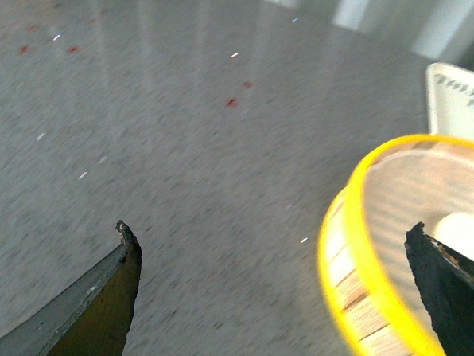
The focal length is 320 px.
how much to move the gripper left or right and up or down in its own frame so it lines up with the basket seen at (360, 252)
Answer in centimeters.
6.5 centimeters to the right / 7.3 centimeters down
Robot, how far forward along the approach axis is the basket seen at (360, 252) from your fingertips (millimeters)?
~69 millimeters
